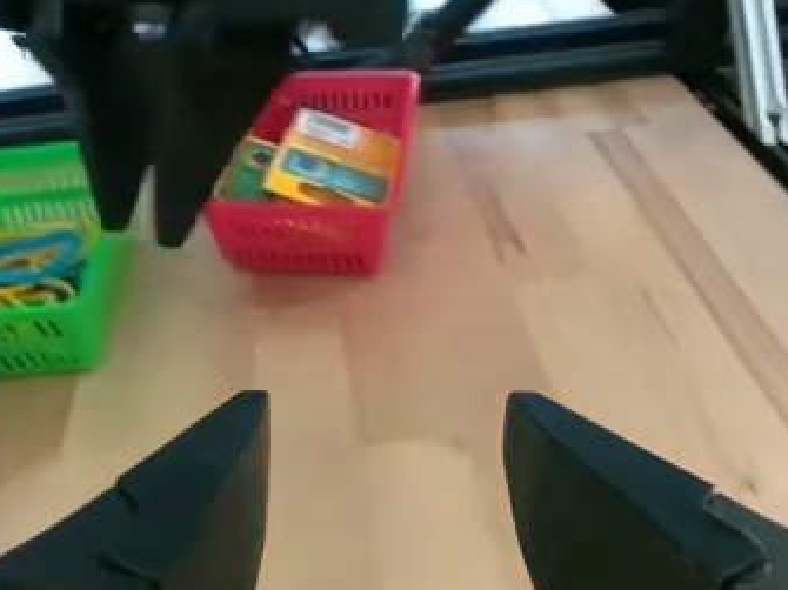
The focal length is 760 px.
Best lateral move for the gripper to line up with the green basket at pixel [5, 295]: left.
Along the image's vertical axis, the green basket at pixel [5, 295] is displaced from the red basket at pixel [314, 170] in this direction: down.
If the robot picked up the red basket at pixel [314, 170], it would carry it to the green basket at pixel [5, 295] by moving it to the left in the frame.
